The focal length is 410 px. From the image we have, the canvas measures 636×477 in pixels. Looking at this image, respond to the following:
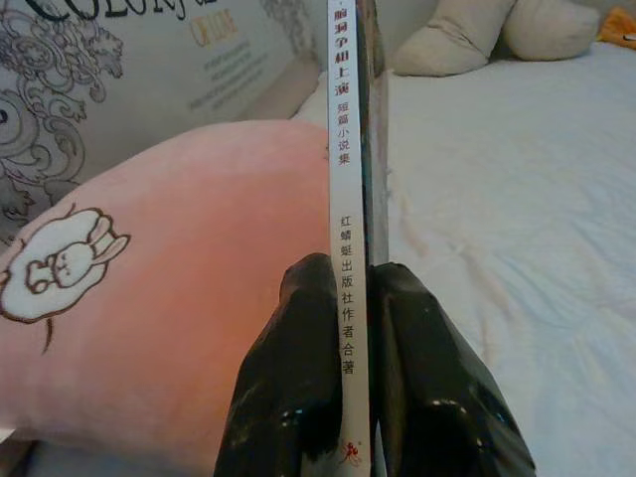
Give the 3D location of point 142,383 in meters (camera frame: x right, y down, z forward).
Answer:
(-0.085, 0.068, 0.192)

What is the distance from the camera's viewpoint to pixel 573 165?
534 mm

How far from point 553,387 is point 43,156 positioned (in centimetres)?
45.1

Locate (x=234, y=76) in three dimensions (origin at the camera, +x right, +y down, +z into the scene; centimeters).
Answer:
(-15.9, -29.5, 73.3)

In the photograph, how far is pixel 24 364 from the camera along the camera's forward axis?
0.20m

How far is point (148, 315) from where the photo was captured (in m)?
0.21

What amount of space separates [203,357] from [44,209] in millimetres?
261

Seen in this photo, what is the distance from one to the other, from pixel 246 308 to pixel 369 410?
150mm

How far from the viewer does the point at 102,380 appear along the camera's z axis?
19.4cm

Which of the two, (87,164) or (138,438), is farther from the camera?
(87,164)

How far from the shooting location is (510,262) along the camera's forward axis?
386 millimetres

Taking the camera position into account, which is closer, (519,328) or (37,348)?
(37,348)

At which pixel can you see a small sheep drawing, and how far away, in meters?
(55, 268), 0.230 meters

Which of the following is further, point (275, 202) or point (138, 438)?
point (275, 202)

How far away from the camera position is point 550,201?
0.47 meters

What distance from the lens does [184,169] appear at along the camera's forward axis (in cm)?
30.7

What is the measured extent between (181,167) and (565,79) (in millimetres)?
860

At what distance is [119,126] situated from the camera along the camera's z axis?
452 mm
